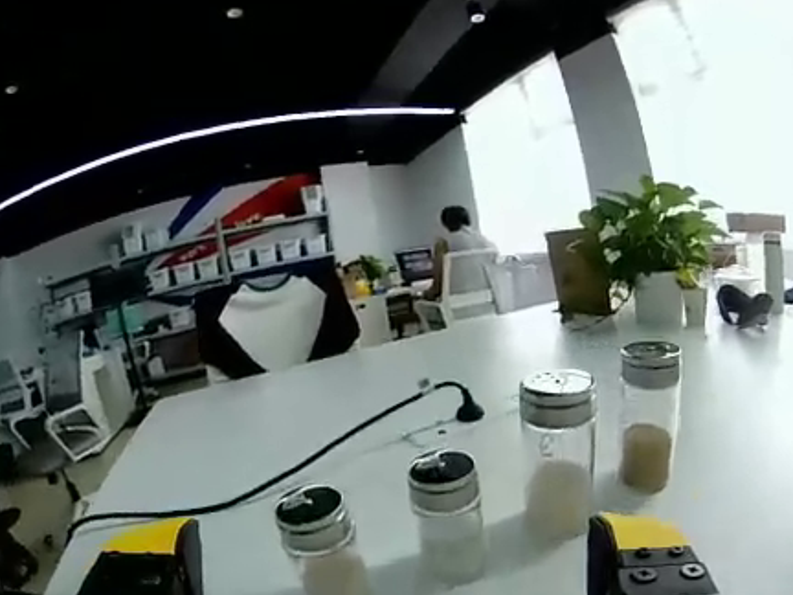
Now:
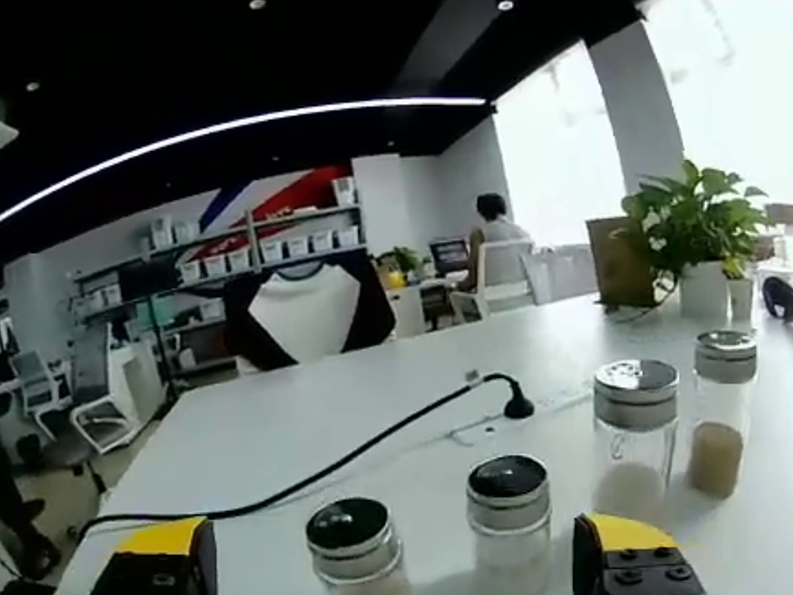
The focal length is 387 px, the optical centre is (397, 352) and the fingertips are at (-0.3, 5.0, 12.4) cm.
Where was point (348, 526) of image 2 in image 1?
[309, 507]
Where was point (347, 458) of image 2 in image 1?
[311, 459]
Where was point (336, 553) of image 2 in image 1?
[300, 529]
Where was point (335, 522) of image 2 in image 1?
[299, 505]
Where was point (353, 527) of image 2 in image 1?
[313, 508]
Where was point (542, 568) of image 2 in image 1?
[478, 547]
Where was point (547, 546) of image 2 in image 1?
[481, 528]
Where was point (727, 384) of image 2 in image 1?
[653, 390]
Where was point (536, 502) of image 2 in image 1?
[466, 487]
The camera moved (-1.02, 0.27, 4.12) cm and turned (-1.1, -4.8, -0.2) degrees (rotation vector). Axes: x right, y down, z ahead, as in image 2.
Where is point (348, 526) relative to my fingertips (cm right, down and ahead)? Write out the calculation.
Match in image 1: (309, 507)
Lens distortion: small
With the camera's turn undone = (309, 507) rotated by (1.1, 4.8, 0.2) degrees = (343, 496)
Shift in y = 496 - 526 = -30 px
Pixels from centre = 496 - 352 = 144 px
Depth = (focal length * move down - pixels from centre * move ahead) / shift = (387 * 0.27 - 144 * 4.12) / (-30) = (104.49 - 593.28) / (-30) = -488.79 / (-30) = 16.3 cm
Right of the camera ~ -2.3 cm
Down from the camera ~ 8.0 cm
Offset = (right, down, depth) - fingertips = (-2.3, 8.0, 16.3) - (-0.3, 5.0, 12.4) = (-2.0, 3.0, 3.9) cm
Between the fingers? no
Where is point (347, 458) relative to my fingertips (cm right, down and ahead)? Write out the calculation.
Match in image 1: (311, 459)
Lens distortion: too large to triangulate
Depth ~ 37.3 cm
Right of the camera ~ -5.0 cm
Down from the camera ~ 10.6 cm
Offset = (right, down, depth) - fingertips = (-5.0, 10.6, 37.3) - (-0.3, 5.0, 12.4) = (-4.7, 5.6, 24.9) cm
Between the fingers? no
